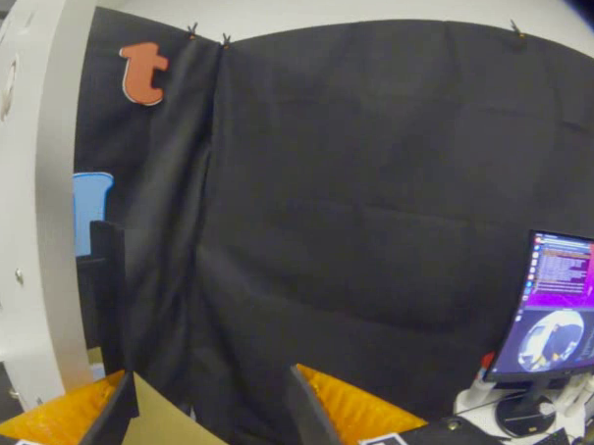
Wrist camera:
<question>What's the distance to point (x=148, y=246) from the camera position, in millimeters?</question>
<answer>940 mm</answer>
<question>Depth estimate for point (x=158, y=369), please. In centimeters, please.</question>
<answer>102.3 cm</answer>
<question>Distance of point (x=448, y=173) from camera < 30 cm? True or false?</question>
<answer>False</answer>
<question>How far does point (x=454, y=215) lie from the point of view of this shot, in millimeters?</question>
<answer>726 mm</answer>
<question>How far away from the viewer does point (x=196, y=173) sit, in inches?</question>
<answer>40.9 in</answer>
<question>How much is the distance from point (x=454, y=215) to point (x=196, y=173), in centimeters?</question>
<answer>80.2 cm</answer>
